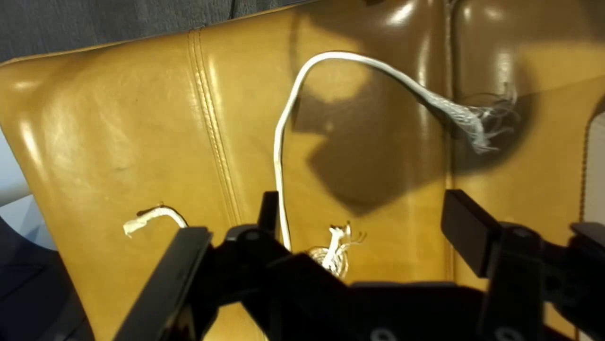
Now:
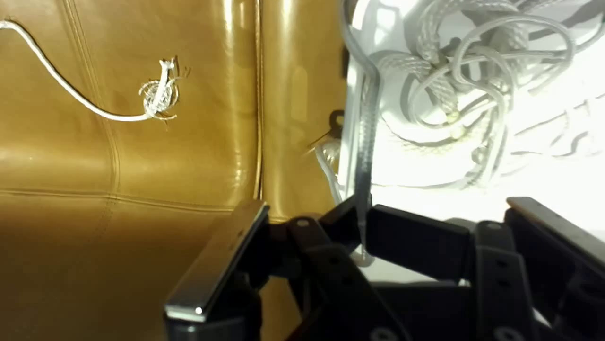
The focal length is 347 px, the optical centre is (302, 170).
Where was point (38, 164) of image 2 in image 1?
out of view
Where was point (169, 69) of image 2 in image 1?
[340, 237]
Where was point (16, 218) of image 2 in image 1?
out of view
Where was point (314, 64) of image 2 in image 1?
[517, 216]
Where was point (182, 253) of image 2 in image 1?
out of view
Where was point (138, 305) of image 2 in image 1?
out of view
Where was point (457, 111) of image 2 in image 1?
out of view
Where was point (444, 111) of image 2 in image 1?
out of view
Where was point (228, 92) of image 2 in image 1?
[409, 257]
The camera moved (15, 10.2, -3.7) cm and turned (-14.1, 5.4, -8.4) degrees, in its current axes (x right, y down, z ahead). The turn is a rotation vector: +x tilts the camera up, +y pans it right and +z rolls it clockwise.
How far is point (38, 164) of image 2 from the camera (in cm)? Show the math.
Match in image 1: out of view, so can't triangulate
Depth by eye ≈ 48.0 cm
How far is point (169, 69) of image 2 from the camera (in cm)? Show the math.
Match in image 1: (340, 237)
Lens distortion: small
Without the rotation = (340, 237) rotated by (14.1, -5.4, 8.4) degrees = (303, 153)
Parallax in x = 303 − 169 = 134 px
Pixels from centre = 303 − 302 = 1 px
Depth = (focal length × move right − pixels from centre × move ahead) ÷ parallax = (347 × 15 − 1 × (-3.7)) ÷ 134 = (5205 − (-3.7)) ÷ 134 = 5208.7 ÷ 134 = 38.9 cm
